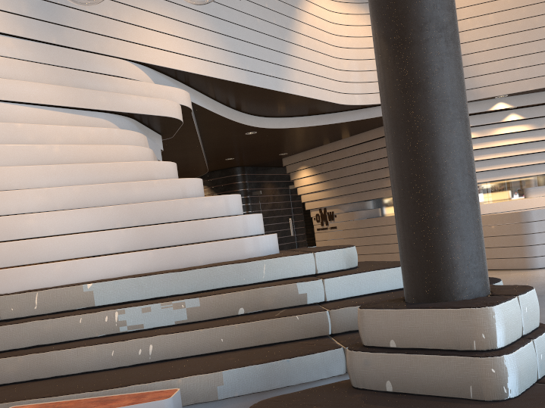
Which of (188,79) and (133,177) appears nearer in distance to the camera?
(133,177)

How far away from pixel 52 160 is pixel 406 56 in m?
3.23

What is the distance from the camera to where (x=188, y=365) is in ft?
12.8

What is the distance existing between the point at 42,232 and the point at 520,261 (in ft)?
25.9

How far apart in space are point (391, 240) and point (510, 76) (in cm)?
390

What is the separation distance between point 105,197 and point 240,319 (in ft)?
4.92

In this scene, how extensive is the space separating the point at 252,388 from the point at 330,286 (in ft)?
3.82

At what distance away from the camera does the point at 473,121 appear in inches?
426

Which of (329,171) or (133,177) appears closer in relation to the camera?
(133,177)

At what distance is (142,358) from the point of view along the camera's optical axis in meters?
4.09

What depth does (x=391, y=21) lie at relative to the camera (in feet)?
9.58

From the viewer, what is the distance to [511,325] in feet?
8.62

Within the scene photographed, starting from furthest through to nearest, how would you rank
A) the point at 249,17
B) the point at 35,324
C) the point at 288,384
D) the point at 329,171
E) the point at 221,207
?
the point at 329,171 > the point at 249,17 > the point at 221,207 > the point at 35,324 > the point at 288,384

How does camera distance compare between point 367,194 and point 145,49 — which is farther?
point 367,194

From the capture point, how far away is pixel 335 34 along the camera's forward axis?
10.4m

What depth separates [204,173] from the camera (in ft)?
48.7

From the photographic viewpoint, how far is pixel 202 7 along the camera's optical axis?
7551 mm

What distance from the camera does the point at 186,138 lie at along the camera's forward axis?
31.0ft

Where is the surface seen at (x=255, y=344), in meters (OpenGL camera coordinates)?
(-0.11, -0.90, -4.21)

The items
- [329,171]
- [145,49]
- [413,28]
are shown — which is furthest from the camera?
[329,171]

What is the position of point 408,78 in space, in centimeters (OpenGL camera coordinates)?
(58, 53, -288)

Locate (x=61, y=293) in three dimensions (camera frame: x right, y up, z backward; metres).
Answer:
(-1.40, -0.59, -4.41)

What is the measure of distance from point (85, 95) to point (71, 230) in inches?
59.9
